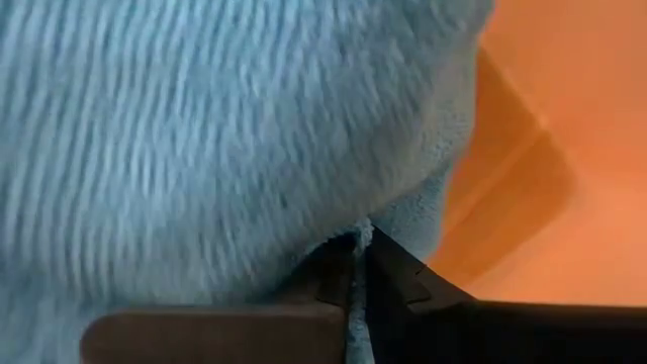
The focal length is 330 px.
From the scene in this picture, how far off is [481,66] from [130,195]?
0.391 ft

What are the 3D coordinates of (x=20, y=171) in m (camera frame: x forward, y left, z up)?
(0.072, 0.068, 0.003)

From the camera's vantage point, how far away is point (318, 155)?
0.281ft

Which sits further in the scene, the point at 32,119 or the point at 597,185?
the point at 597,185

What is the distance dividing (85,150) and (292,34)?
0.055m

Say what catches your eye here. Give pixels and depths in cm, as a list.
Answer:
- orange tray (547, 152): 12.9 cm
- cloth (202, 142): 7.9 cm
- teal towel (344, 180): 9.0 cm

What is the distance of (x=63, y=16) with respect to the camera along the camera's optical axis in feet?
0.225

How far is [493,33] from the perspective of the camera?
0.115 meters

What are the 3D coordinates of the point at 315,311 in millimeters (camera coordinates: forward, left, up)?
(36, 1, -14)

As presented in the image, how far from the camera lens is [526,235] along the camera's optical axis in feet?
0.461

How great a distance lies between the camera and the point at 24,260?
0.076 metres

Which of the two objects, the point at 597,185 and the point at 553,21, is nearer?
the point at 553,21

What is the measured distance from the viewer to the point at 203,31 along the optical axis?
0.247 ft

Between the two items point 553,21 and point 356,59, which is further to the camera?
point 553,21

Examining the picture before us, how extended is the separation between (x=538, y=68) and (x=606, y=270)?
0.334 feet

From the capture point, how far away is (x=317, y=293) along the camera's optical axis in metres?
0.062

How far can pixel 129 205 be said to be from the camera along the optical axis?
0.255ft

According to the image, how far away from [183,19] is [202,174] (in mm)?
36
